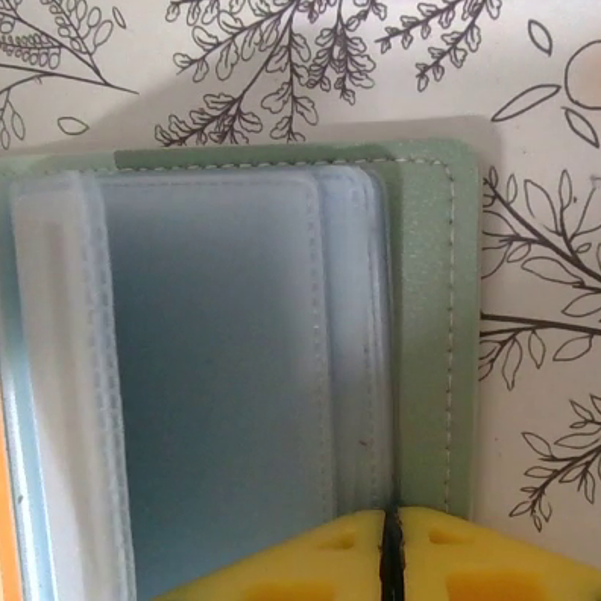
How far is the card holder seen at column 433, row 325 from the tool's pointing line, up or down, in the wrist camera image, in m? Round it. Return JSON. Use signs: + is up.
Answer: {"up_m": 0.03}
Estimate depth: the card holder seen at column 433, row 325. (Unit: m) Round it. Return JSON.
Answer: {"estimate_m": 0.09}
